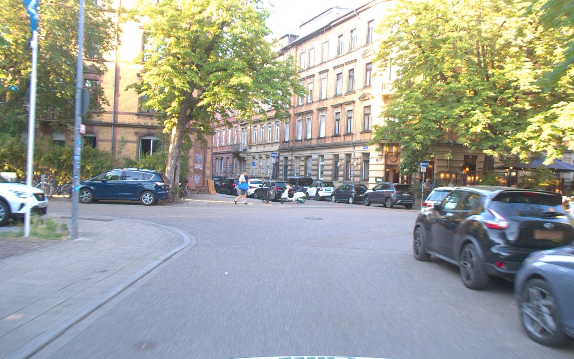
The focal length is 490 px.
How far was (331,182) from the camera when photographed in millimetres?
39602

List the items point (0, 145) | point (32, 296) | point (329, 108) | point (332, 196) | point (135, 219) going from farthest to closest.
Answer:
point (329, 108)
point (332, 196)
point (0, 145)
point (135, 219)
point (32, 296)

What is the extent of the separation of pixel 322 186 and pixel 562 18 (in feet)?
117

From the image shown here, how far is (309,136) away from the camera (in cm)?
4924

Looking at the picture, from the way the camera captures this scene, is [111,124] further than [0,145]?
Yes

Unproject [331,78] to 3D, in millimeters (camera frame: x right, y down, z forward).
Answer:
(4153, -9007, 45298)

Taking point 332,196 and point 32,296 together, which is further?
point 332,196

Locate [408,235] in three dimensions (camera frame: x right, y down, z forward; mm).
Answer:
(3500, 1541, 13926)

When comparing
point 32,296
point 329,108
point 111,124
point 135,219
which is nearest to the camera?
point 32,296

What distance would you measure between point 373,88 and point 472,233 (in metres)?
32.8

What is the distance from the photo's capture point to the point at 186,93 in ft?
83.6

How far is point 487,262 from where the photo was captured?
7.00 metres

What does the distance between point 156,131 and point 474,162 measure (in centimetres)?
2448

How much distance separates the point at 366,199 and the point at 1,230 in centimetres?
2518

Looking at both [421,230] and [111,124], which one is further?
[111,124]

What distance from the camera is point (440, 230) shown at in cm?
891

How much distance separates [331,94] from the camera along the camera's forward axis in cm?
4532

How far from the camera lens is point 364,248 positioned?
11.2 meters

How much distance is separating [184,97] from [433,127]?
13228 mm

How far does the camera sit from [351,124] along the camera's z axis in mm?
42354

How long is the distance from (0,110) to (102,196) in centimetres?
691

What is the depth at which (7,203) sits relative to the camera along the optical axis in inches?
468

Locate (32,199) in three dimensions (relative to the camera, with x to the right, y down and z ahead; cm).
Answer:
(-549, 41, 1054)
